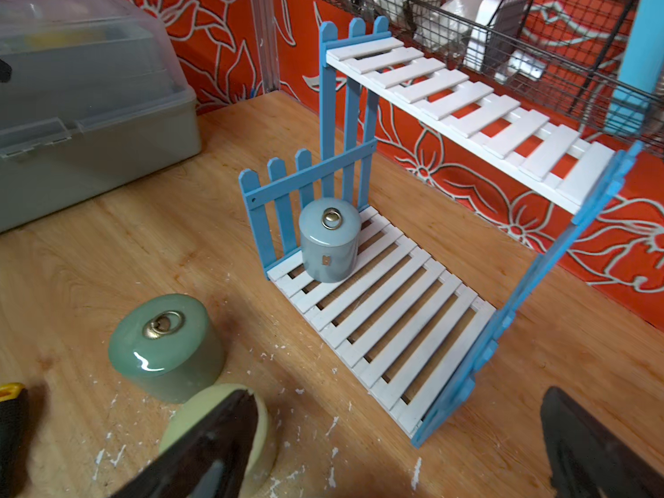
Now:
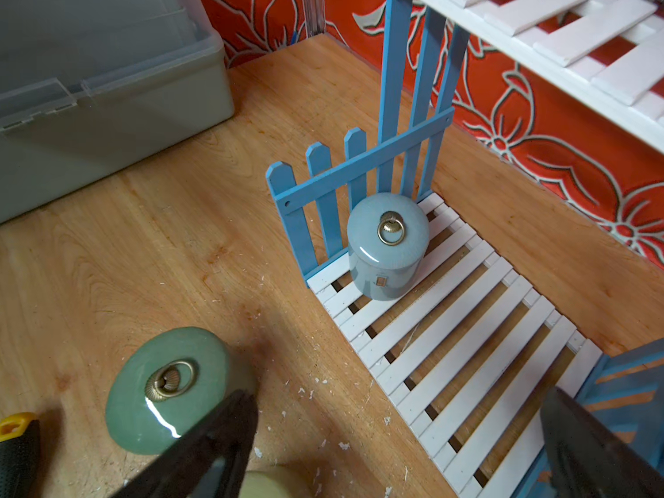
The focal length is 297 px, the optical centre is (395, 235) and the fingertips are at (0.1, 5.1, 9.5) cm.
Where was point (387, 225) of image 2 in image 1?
[329, 216]
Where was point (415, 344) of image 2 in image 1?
[355, 313]
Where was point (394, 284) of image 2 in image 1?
[337, 268]
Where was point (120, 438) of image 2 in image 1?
[121, 368]
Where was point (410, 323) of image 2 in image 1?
[351, 298]
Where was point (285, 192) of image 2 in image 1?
[252, 191]
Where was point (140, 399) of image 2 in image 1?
[139, 338]
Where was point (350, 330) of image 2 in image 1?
[303, 306]
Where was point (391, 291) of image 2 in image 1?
[335, 275]
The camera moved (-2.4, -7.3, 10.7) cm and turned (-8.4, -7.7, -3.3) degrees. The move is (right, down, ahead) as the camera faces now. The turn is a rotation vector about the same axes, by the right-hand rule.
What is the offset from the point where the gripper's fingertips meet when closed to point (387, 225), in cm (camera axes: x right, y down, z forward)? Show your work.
Same point in image 1: (329, 216)
Lens distortion: small
Corrected for the turn = (329, 216) rotated by (8.4, 7.7, 3.3) degrees = (371, 170)
Shift in y = 170 - 225 = -55 px
Pixels from centre = 170 - 235 = -65 px
Depth = (focal length * move down - pixels from centre * move ahead) / shift = (297 * (-7.3) - (-65) * 10.7) / (-55) = (-2168.1 - (-695.5)) / (-55) = -1472.6 / (-55) = 26.8 cm
Right of the camera = (x - centre x) * depth / focal length = (387 - 395) * 26.8 / 297 = -0.7 cm
Down from the camera = (y - centre y) * depth / focal length = (225 - 235) * 26.8 / 297 = -0.9 cm
From the fingertips = (right, down, depth) - fingertips = (-0.7, -0.9, 26.8) - (0.1, 5.1, 9.5) = (-0.8, -6.0, 17.3) cm
Between the fingers? no
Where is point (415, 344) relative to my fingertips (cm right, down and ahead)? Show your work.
Same point in image 1: (355, 313)
Lens distortion: small
Corrected for the turn = (355, 313) rotated by (8.4, 7.7, 3.3) degrees = (393, 266)
Shift in y = 266 - 344 = -78 px
Pixels from centre = 266 - 235 = 31 px
Depth = (focal length * move down - pixels from centre * move ahead) / shift = (297 * (-7.3) - 31 * 10.7) / (-78) = (-2168.1 - 331.7) / (-78) = -2499.8 / (-78) = 32.0 cm
Right of the camera ~ 2.1 cm
Down from the camera ~ 10.9 cm
From the fingertips = (right, down, depth) - fingertips = (2.1, 10.9, 32.0) - (0.1, 5.1, 9.5) = (2.0, 5.8, 22.5) cm
Between the fingers? no
